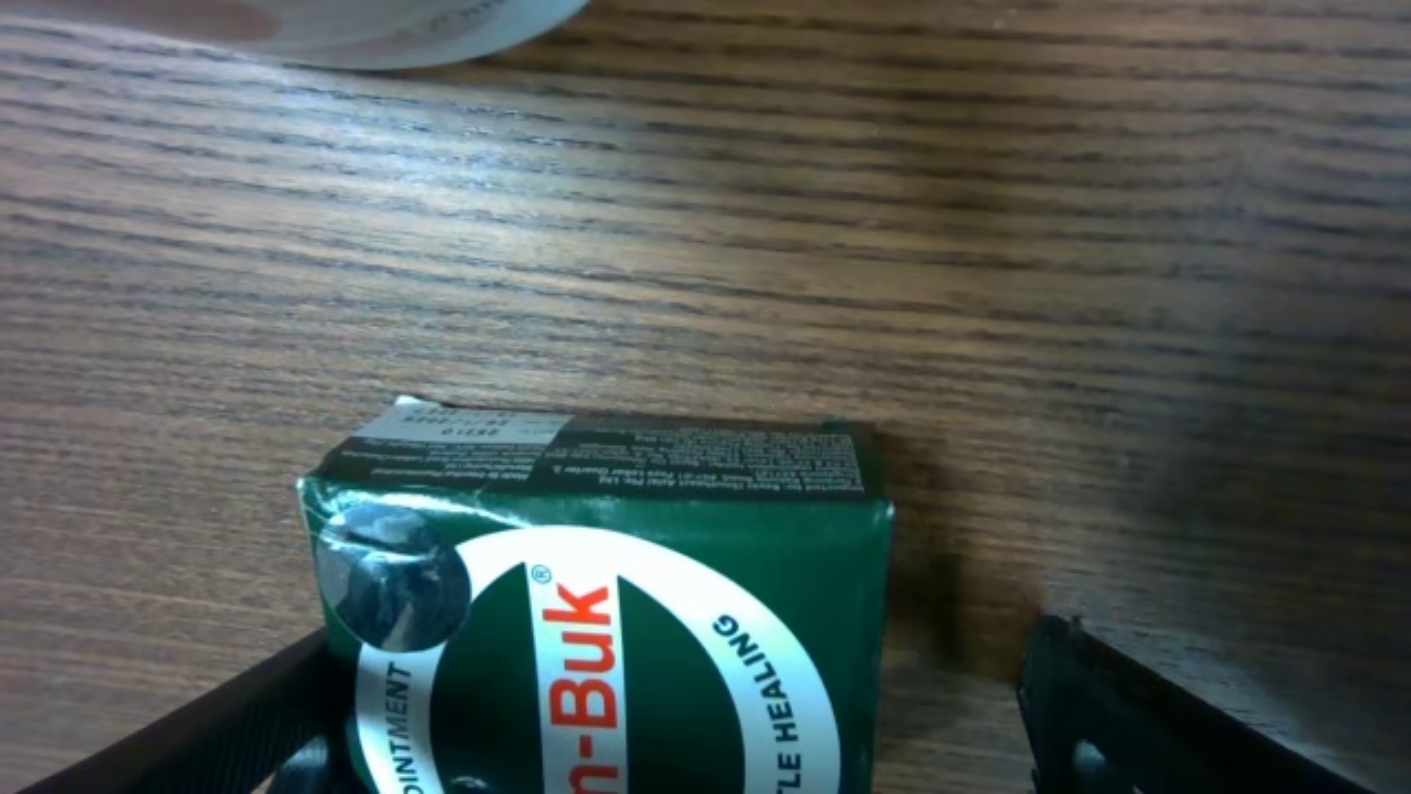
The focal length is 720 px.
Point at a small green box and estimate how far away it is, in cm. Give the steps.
Location: (605, 574)
Endpoints: (322, 595), (882, 595)
Size in the image = 882 − 322 = 560 px
Physical size ≈ 6.1 cm
Depth = focal length × physical size / size in the image = 720 × 6.1 / 560 = 7.8 cm
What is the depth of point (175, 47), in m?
0.09
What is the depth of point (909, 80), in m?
0.08
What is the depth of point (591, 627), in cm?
7.6
